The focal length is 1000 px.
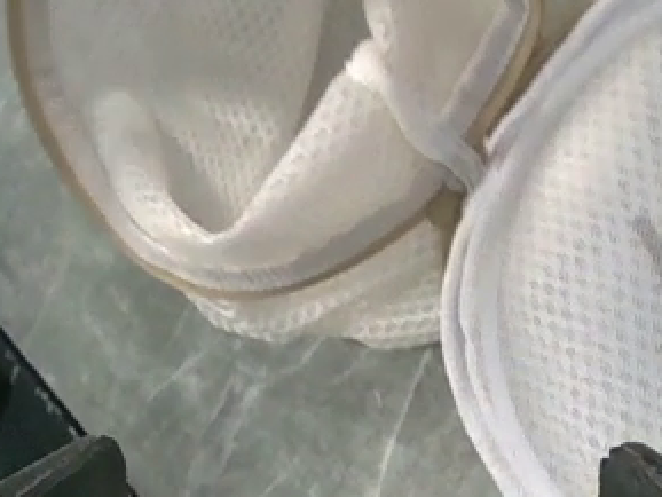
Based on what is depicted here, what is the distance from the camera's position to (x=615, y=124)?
242 mm

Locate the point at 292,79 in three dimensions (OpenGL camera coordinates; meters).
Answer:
(-0.012, 0.055, -0.333)

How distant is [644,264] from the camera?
23.2 cm

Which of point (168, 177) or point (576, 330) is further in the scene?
point (168, 177)

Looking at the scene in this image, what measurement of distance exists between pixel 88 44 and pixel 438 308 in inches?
5.36

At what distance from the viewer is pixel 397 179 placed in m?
0.254

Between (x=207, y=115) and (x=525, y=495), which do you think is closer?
(x=525, y=495)

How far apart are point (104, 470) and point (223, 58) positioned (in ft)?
0.685

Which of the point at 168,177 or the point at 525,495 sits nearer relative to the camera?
the point at 525,495

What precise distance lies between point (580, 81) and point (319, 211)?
7.3 cm

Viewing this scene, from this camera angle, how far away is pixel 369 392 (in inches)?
11.86

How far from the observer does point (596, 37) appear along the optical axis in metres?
0.246

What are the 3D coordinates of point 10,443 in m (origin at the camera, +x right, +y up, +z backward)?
(-0.144, -0.089, -0.454)

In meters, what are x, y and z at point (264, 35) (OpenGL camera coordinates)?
(-0.020, 0.067, -0.327)

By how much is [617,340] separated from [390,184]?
69 mm

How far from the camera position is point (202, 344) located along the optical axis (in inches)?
14.56

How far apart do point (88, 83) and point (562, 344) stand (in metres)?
0.172

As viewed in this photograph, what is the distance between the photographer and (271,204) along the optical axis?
250 millimetres

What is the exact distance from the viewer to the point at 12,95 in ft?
1.784

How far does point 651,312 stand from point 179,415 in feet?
0.649

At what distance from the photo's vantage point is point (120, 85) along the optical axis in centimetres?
32.3
